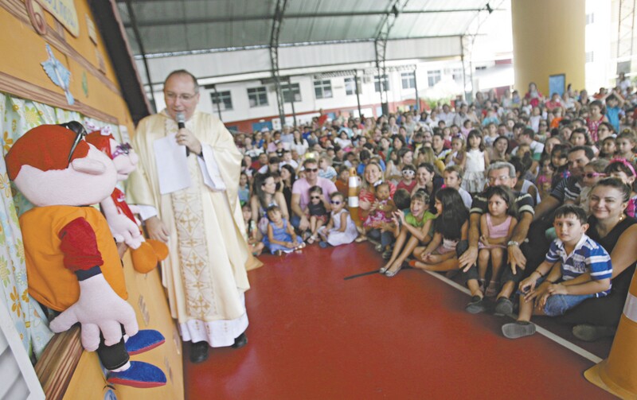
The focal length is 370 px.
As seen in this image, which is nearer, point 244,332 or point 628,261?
point 628,261

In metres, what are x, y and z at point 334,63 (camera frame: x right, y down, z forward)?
(0.70, -5.89, 15.70)

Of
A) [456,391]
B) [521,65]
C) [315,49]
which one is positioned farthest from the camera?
[315,49]

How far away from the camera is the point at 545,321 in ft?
8.57

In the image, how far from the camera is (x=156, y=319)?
80.5 inches

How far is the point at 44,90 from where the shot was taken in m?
1.33

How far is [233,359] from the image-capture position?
2598 millimetres

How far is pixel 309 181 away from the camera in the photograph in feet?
17.4

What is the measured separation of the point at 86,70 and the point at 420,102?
24.6 metres

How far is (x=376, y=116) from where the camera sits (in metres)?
23.1

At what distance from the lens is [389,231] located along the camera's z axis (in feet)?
14.2

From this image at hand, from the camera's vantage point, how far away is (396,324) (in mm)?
2779

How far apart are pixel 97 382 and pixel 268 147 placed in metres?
8.37

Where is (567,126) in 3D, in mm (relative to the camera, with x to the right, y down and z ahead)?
(3552, -1057, 5215)

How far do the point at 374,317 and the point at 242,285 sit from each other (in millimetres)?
1080

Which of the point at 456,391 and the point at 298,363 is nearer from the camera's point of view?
the point at 456,391

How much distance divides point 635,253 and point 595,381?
844 mm

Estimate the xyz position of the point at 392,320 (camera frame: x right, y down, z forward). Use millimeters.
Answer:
(578, 940, 2838)

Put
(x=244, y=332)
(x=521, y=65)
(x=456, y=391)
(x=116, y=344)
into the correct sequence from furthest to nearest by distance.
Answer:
(x=521, y=65) > (x=244, y=332) > (x=456, y=391) > (x=116, y=344)

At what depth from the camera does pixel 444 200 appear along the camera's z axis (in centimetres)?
349

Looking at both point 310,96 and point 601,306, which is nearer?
point 601,306

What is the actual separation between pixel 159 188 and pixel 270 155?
452 cm

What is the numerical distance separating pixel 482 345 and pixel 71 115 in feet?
8.90
